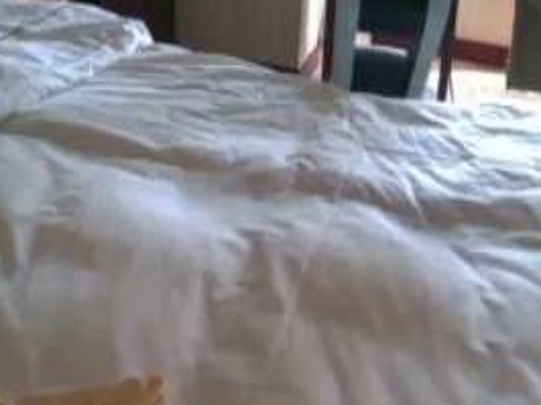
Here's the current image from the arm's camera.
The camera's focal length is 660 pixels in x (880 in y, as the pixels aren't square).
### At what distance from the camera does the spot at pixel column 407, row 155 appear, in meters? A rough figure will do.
Looks like 1.20 meters.

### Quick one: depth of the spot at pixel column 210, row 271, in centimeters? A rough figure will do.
84 centimeters.

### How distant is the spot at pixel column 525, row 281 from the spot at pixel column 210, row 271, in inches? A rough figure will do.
16 inches

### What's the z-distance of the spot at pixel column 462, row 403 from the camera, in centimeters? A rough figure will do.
Maybe 66 centimeters.

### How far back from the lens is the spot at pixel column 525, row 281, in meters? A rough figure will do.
0.85 meters, roughly.

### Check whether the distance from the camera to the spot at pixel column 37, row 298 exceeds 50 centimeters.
yes

